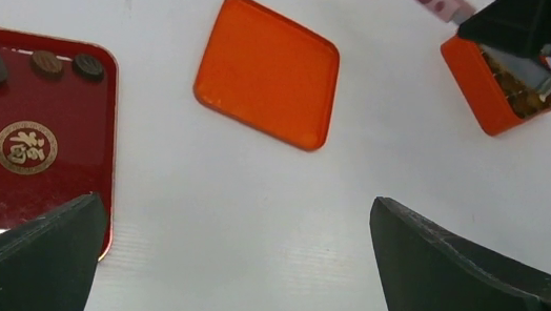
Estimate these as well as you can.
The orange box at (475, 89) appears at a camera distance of seventy-seven centimetres.
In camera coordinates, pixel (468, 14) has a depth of forty-five centimetres.
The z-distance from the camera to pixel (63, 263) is eleven centimetres.
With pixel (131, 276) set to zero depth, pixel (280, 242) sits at nine centimetres.
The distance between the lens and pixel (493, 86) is seventy-four centimetres.
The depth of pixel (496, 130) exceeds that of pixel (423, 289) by sixty-six centimetres.
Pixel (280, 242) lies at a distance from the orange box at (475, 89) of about forty-six centimetres.
